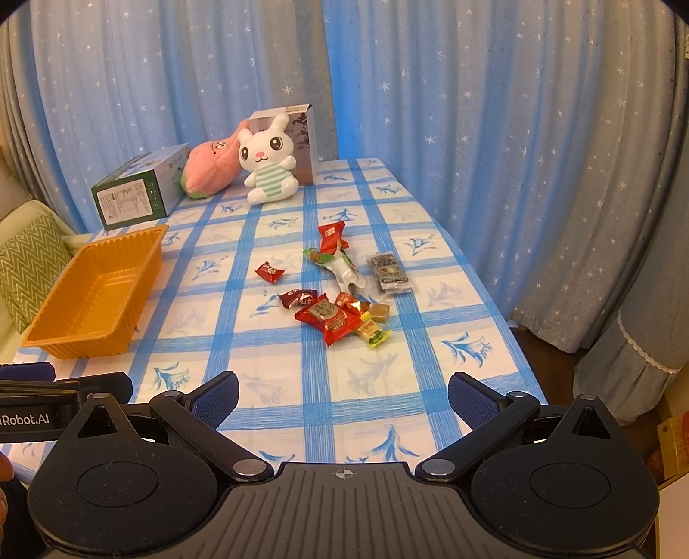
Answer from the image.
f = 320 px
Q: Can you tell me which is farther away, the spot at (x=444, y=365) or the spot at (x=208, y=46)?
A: spot at (x=208, y=46)
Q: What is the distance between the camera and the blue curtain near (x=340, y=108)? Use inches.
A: 32.3
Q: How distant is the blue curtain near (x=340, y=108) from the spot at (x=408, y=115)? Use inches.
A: 7.8
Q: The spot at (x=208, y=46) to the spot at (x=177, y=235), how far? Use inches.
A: 24.9
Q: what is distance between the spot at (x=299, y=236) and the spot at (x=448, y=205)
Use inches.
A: 22.7
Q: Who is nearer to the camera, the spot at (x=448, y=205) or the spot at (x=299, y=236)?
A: spot at (x=299, y=236)
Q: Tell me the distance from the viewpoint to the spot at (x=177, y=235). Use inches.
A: 23.7
